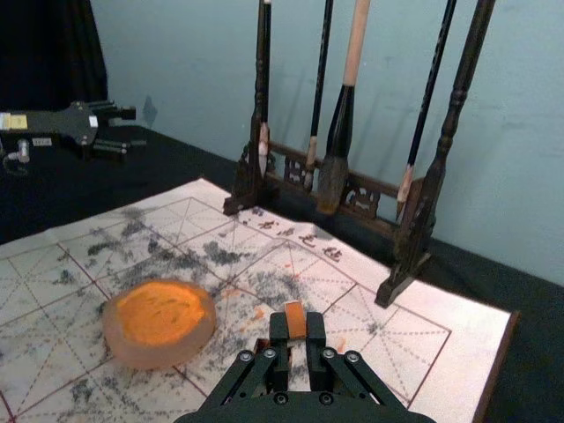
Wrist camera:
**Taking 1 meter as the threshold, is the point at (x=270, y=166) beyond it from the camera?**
nope

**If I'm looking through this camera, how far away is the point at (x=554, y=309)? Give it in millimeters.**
352 millimeters

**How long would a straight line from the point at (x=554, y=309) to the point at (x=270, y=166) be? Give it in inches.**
14.7 inches

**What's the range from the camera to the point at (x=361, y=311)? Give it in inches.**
13.3 inches

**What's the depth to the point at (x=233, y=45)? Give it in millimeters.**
603 millimeters

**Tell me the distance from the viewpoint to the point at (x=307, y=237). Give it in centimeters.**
43.5 centimeters

